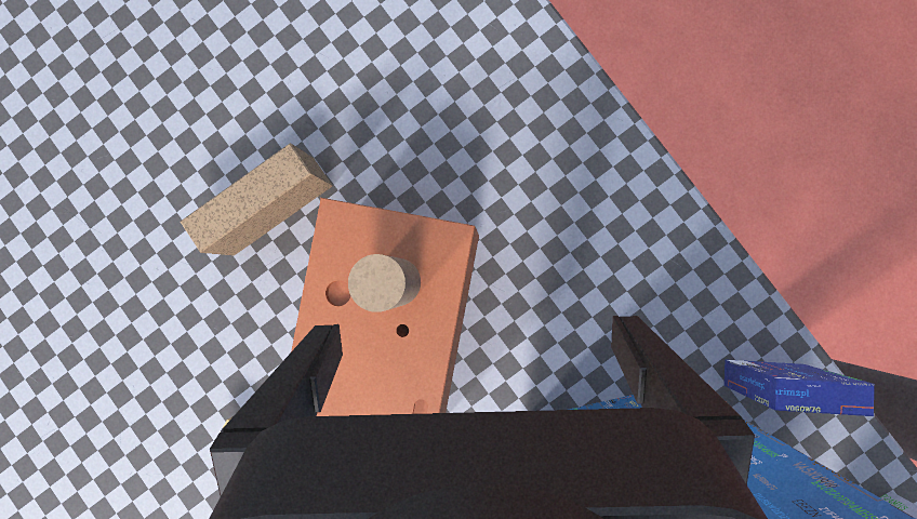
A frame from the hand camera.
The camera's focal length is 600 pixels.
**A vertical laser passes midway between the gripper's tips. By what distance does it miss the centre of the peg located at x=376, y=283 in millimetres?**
approx. 44mm

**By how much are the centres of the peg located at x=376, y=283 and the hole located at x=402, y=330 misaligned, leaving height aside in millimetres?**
approx. 23mm

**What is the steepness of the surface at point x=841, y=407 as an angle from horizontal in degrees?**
approx. 1 deg

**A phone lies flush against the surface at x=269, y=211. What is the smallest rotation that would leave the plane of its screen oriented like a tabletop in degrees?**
approx. 89 deg

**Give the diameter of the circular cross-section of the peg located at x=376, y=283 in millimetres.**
approx. 23mm

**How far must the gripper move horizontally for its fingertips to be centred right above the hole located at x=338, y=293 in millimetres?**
approx. 70mm

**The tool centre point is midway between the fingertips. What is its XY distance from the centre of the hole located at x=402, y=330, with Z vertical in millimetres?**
approx. 39mm

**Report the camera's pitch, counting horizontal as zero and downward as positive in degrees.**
approx. 86 deg

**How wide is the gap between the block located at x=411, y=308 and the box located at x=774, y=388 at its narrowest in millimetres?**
approx. 150mm

